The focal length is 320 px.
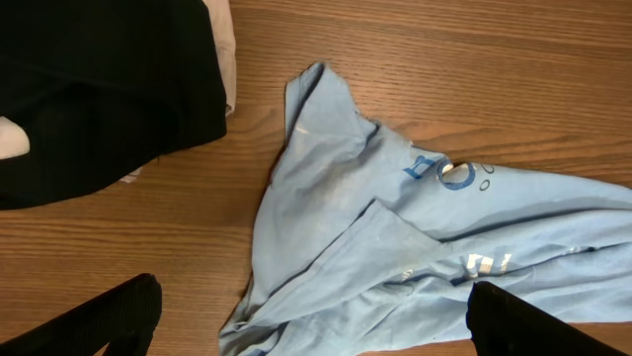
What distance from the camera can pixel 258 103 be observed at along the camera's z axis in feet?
1.02

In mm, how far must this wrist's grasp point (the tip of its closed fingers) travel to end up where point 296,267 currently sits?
236

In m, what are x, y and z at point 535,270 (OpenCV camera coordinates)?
(0.243, 0.102, 0.354)

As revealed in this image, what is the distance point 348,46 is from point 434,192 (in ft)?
0.56

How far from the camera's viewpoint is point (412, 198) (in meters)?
0.33

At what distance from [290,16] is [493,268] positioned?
339 millimetres

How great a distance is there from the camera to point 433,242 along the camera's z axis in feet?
1.12

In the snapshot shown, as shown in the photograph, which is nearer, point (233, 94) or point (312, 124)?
point (233, 94)

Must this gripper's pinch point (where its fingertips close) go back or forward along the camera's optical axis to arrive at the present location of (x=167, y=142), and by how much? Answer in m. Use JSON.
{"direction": "forward", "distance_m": 0.109}

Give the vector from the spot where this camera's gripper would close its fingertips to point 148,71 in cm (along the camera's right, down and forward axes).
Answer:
(-9.3, -9.3, 8.1)

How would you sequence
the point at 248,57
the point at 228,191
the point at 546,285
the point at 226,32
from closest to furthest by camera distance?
1. the point at 226,32
2. the point at 248,57
3. the point at 228,191
4. the point at 546,285

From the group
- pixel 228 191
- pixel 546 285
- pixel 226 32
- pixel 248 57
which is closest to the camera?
pixel 226 32

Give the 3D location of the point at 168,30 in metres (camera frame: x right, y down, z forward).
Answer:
(-0.088, -0.087, 0.187)

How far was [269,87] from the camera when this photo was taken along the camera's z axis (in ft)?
1.02

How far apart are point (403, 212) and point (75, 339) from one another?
0.986 feet

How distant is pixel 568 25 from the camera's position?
330 millimetres

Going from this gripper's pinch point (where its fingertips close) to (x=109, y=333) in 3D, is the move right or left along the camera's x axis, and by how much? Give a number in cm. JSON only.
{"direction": "left", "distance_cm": 4.7}

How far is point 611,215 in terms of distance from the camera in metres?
0.35

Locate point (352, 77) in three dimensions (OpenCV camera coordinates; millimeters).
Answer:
(34, -100, 317)

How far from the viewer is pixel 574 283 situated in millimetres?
358

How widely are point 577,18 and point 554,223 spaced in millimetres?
216

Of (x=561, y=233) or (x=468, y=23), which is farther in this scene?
(x=561, y=233)

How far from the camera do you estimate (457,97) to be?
33.2 cm

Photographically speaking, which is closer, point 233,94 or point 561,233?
point 233,94

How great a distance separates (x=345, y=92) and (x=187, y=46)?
6.17 inches

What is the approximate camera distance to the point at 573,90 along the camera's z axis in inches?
13.51

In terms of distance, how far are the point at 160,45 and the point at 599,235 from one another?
0.45 m
